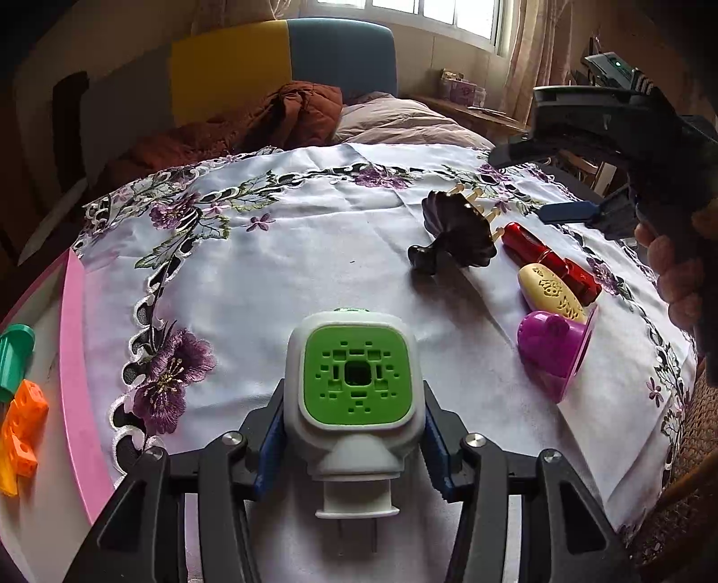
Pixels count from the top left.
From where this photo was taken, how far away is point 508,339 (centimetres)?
15.0 centimetres
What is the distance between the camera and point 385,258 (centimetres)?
19.2 centimetres
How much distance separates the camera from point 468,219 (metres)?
0.150 metres
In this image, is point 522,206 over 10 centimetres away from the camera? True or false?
true
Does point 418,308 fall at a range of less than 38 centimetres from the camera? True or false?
true
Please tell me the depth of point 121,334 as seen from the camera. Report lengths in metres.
0.138 metres
